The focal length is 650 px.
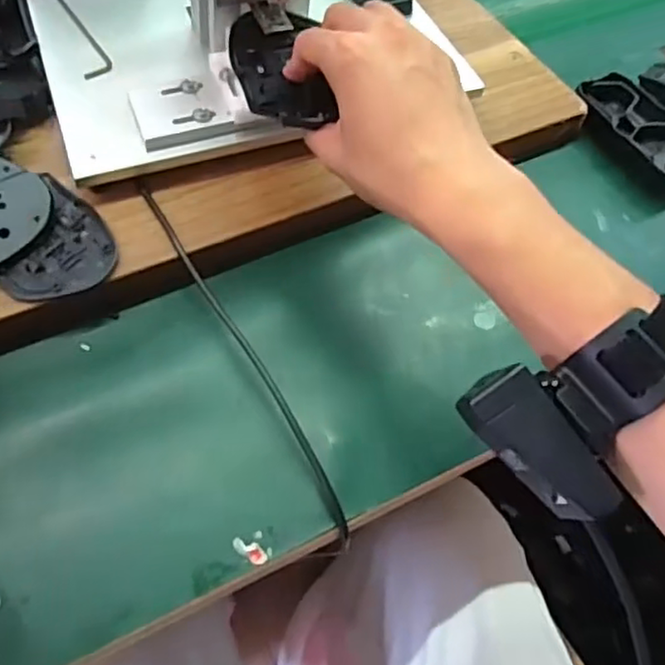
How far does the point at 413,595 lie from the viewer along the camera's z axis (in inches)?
20.25

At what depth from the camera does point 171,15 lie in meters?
0.478

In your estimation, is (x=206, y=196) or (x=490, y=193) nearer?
(x=490, y=193)

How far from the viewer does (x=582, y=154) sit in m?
0.521

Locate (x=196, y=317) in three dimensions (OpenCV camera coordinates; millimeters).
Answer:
(-89, -11, 410)

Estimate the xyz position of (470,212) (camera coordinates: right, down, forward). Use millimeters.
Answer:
(63, -58, 308)

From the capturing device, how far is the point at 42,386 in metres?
0.371

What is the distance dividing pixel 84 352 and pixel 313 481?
6.21 inches

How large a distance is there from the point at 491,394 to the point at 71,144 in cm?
30.1

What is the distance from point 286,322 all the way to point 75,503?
0.600ft

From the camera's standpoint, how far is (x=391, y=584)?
0.535 metres

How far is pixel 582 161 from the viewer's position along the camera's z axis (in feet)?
1.705

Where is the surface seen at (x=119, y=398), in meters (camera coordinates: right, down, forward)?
(-0.129, 0.038, 0.383)

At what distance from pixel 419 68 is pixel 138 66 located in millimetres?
238

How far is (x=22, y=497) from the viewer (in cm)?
34.6

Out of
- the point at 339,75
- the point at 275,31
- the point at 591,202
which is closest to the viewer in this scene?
the point at 339,75

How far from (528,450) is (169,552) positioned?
0.630ft

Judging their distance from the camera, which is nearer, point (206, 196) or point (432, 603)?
point (206, 196)

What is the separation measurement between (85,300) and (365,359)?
0.196 m

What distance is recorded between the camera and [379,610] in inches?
21.61

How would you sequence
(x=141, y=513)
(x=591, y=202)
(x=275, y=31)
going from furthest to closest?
(x=591, y=202) → (x=275, y=31) → (x=141, y=513)

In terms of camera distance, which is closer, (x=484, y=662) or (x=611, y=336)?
(x=611, y=336)

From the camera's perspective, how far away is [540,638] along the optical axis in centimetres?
48.7
